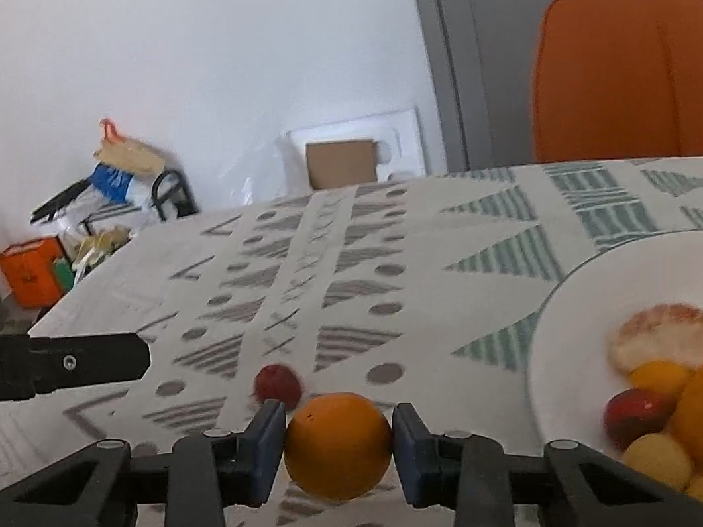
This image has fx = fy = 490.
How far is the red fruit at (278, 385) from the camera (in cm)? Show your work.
Real size ≈ 2.3 cm
Endpoints: (255, 379), (302, 392)
Size in pixels = √((302 - 255)² + (392 - 379)²) = 49 px
Distance from the camera = focal length × real size / size in pixels = 490 × 2.3 / 49 = 23.0 cm
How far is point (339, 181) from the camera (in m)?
1.599
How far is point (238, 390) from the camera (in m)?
0.278
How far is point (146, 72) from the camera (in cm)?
155.3
